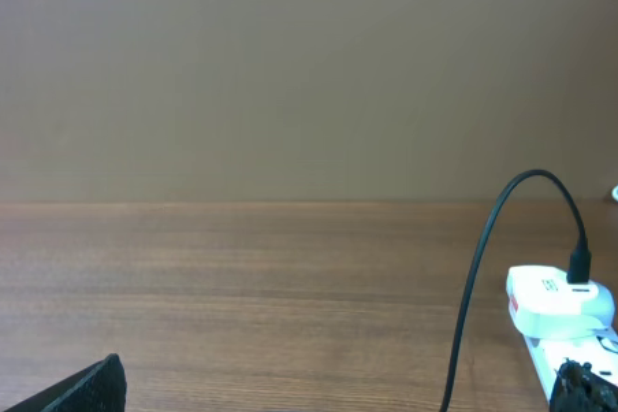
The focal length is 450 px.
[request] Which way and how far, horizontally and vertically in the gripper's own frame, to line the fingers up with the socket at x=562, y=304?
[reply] It's 16.0 cm right and 11.6 cm down.
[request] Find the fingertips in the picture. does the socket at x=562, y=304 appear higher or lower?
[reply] The socket at x=562, y=304 is higher in the picture.
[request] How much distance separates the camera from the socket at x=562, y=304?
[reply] Close to 31.8 cm.
